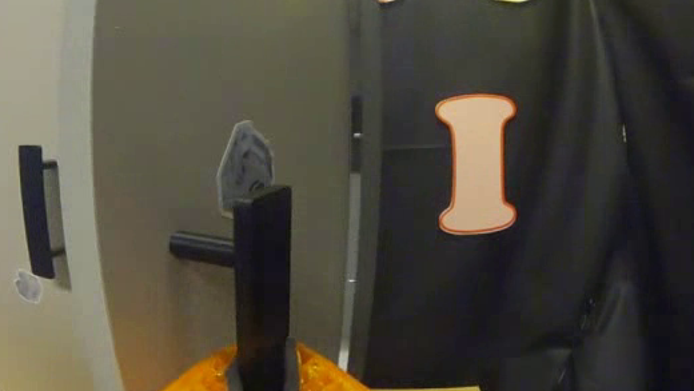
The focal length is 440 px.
Q1. How far away from the viewer does the point at column 59, row 288 sit?
A: 57.6 cm B: 36.0 cm C: 92.2 cm
A1. B

Q2. What's the distance between the point at column 522, row 296 and the point at column 558, row 112?
A: 31.9 cm B: 46.7 cm
A2. B

Q3. how far the point at column 390, row 172 from the point at column 387, row 75
A: 48.6 cm B: 33.4 cm C: 22.9 cm D: 70.8 cm
A3. C

Q4. Work out how far the point at column 390, row 172 is from the camera's viewpoint.
A: 88.6 cm B: 43.0 cm C: 20.9 cm
A4. A

Q5. The point at column 387, row 75 or the point at column 264, row 340: which one is farther away from the camera?
A: the point at column 387, row 75 B: the point at column 264, row 340
A5. A

Q6. Under 200 cm from the camera, the point at column 522, row 296?
A: Yes B: No
A6. A

Q7. Looking at this photo, is the point at column 24, row 390 or the point at column 558, row 112 farther from where the picture was taken?
A: the point at column 24, row 390 B: the point at column 558, row 112
A7. B

Q8. The point at column 24, row 390 and the point at column 264, row 340: distance?
A: 55.9 cm B: 178.3 cm C: 99.8 cm D: 31.3 cm
A8. A

